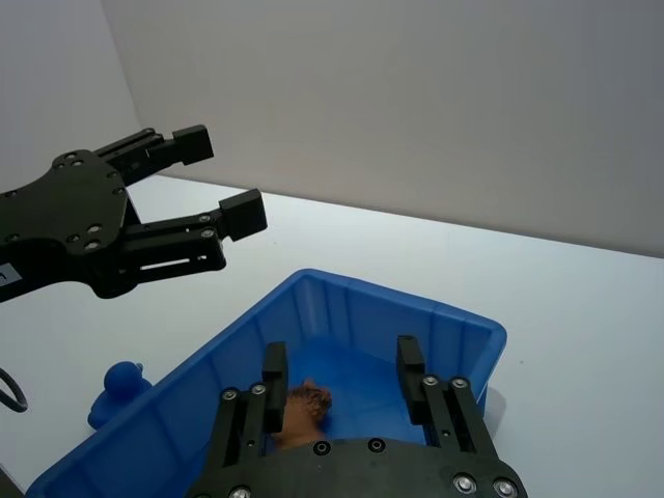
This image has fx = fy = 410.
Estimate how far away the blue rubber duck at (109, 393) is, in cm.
30.4
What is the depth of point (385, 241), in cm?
52.4
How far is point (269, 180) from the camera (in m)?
0.70
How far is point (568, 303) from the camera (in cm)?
38.7
